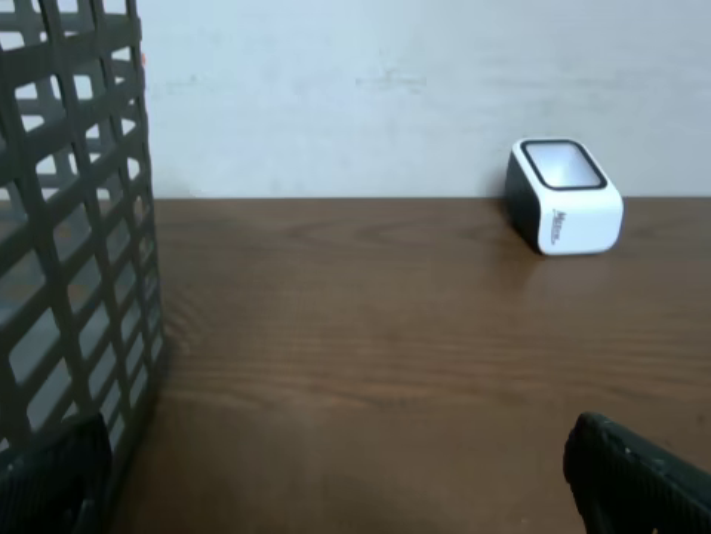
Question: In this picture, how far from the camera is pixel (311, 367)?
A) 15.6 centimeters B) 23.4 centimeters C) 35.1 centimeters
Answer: C)

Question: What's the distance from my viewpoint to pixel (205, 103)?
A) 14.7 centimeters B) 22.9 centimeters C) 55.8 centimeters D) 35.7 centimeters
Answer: C)

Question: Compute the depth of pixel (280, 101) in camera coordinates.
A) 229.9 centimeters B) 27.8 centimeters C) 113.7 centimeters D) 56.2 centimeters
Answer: D)

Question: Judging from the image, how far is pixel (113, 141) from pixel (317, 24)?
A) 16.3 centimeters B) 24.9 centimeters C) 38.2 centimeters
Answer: C)

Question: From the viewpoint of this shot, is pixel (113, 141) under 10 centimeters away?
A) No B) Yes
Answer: A)

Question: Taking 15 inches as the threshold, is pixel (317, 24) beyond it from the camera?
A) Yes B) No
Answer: A)

